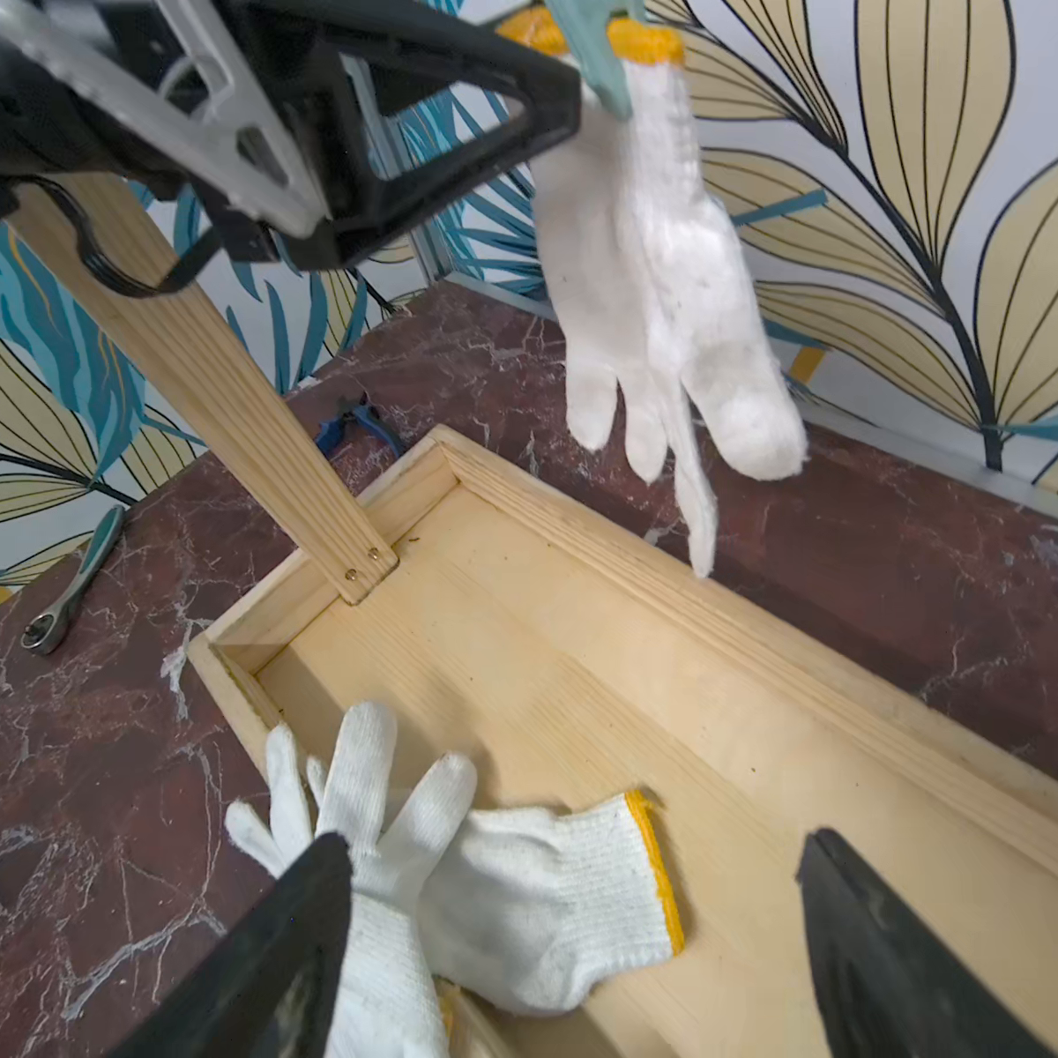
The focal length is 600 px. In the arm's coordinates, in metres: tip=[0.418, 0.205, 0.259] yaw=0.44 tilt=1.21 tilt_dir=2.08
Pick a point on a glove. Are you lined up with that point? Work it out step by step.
Glove: at (547, 906)
Going straight down, the gripper lands at: (667, 1017)
Offset right in the picture ≈ -0.054 m
Offset up in the picture ≈ 0.039 m
Picture right, in the arm's axes = (cos(yaw), sin(yaw)) = (cos(0.44), sin(0.44)) = (0.905, 0.426)
Picture up, in the arm's axes = (-sin(yaw), cos(yaw)) = (-0.426, 0.905)
Move = offset right * picture right + offset up * picture up = -0.054 * (0.905, 0.426) + 0.039 * (-0.426, 0.905) = (-0.065, 0.012) m
New position = tip + move = (0.418, 0.205) + (-0.065, 0.012) = (0.353, 0.217) m
Distance to move = sqrt((-0.065)^2 + 0.012^2) = 0.066 m
Lined up (within 0.02 m)? 0.066 >= 0.02, so no
